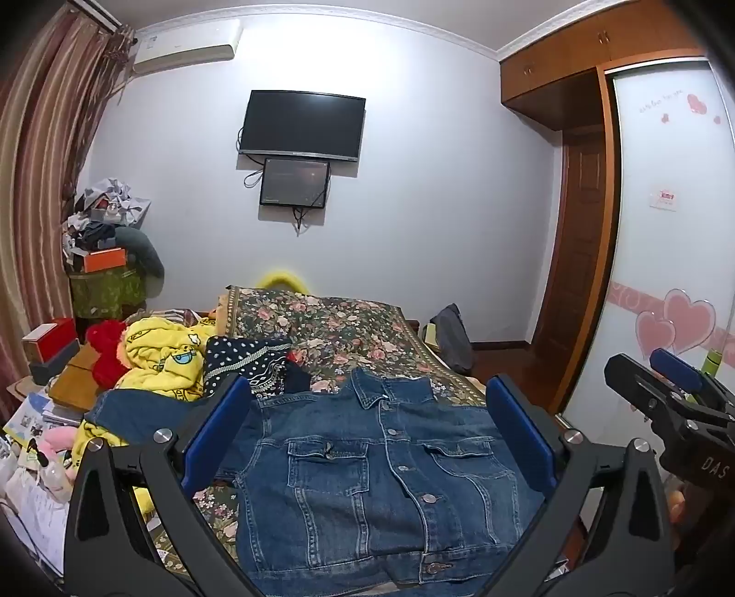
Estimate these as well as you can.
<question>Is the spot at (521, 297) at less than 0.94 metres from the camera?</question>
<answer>no</answer>
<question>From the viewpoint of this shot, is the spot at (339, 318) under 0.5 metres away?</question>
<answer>no</answer>
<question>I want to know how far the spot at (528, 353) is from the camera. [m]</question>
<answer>2.21 metres</answer>
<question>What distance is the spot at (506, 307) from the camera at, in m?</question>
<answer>2.17 metres</answer>
